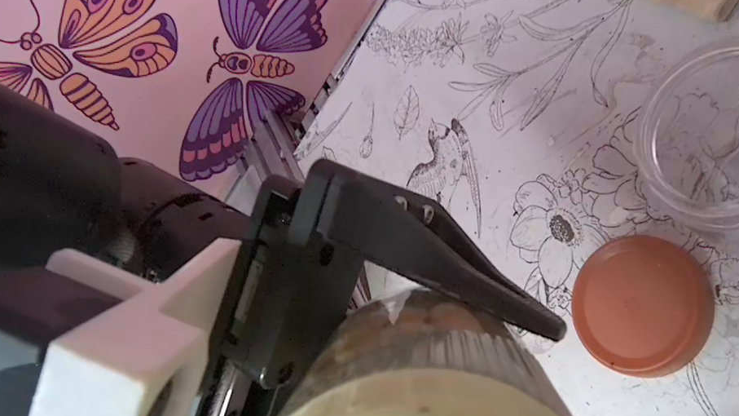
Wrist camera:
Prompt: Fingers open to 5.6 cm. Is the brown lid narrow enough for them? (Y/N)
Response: N.

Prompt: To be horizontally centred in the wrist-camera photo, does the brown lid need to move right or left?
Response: Left.

